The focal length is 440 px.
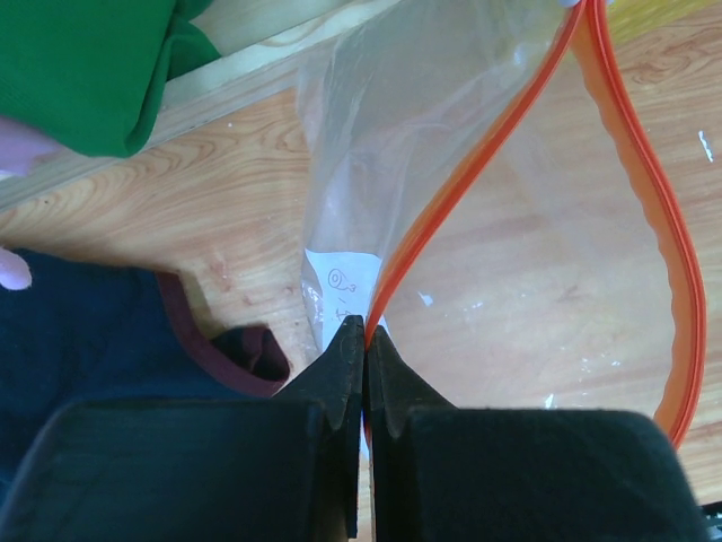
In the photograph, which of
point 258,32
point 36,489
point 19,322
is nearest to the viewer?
point 36,489

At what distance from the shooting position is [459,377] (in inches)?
14.26

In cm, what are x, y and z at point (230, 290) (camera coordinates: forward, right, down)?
(35.6, -11.1, 1.3)

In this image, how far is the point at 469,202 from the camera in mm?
351

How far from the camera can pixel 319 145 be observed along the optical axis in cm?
34.7

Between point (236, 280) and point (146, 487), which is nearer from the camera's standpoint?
point (146, 487)

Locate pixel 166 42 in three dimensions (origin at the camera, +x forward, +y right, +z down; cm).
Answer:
(29.1, -13.5, -15.5)

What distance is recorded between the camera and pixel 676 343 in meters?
0.358

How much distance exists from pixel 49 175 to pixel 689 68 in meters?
0.496

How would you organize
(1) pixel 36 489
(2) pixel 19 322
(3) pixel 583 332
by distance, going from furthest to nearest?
(3) pixel 583 332 → (2) pixel 19 322 → (1) pixel 36 489

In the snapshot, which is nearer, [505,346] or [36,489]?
[36,489]

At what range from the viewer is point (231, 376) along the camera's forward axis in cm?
32.0

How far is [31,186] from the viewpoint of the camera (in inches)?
12.84

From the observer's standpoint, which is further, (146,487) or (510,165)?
(510,165)

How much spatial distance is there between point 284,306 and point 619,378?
28.3 centimetres

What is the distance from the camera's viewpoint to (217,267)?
35.5cm

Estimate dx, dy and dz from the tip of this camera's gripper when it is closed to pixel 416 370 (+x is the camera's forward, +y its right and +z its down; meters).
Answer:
(0.213, 0.041, 0.060)

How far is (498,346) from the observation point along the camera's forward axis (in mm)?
360

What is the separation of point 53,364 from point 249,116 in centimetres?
22.3

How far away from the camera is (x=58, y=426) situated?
0.033m

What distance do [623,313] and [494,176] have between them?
6.07 inches

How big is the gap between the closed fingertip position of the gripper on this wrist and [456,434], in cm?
11.6

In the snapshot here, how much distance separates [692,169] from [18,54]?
0.431m

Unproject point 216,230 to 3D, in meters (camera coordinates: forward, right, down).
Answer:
(0.353, -0.122, -0.035)

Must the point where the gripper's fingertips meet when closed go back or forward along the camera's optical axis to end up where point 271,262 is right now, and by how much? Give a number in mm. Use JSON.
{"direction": "forward", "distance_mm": 205}

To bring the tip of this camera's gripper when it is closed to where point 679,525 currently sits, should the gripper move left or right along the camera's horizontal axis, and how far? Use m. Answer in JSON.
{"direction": "right", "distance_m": 0.022}
